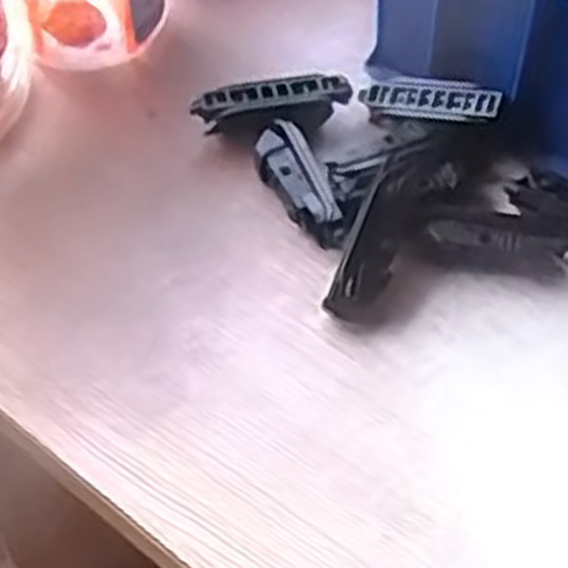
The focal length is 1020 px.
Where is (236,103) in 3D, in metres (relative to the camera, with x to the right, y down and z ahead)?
(-0.023, -0.090, 0.517)

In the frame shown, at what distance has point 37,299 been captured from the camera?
0.471 metres

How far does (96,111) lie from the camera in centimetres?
54.6

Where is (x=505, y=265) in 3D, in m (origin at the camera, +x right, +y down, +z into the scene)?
(0.103, -0.009, 0.472)

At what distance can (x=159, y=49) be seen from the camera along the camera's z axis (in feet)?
1.872

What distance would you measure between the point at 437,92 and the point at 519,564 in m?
0.242

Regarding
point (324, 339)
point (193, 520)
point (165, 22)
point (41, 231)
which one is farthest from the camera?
point (165, 22)

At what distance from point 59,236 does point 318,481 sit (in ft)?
0.598

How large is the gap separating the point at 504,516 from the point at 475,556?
2.1 cm

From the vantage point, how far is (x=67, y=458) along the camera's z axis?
0.416 metres

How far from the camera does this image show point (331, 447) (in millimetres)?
418

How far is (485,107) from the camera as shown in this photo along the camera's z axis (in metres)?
0.500

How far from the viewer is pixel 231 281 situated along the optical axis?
0.474 m

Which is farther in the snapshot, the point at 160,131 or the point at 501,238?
the point at 160,131

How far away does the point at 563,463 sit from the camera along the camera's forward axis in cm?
41.6

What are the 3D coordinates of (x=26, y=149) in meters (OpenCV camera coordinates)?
(-0.131, -0.068, 0.530)

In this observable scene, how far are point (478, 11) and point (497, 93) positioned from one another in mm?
40

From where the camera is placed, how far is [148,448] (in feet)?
1.384

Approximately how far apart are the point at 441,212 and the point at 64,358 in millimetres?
184

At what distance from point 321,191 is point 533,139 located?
11.1cm

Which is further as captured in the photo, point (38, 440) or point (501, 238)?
point (501, 238)

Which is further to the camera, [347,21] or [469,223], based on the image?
[347,21]

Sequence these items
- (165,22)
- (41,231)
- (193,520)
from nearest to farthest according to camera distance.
(193,520)
(41,231)
(165,22)
